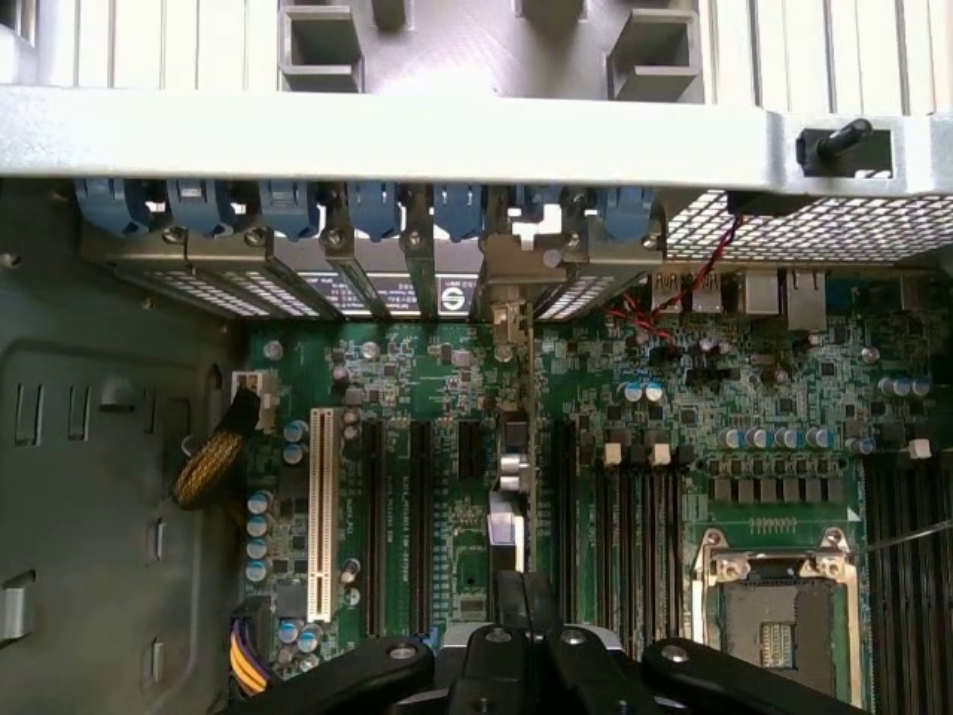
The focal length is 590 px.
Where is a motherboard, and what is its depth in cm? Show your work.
Position in the image: (682, 458)
Endpoints: (248, 468), (866, 493)
Size in the image = √((866 - 248)² + (493 - 468)²) = 619 px
Physical size ≈ 27.5 cm
Depth = focal length · physical size / size in the image = 590 · 27.5 / 619 = 26.2 cm
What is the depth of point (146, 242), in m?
0.145
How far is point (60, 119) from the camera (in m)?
0.105
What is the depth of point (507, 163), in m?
0.109
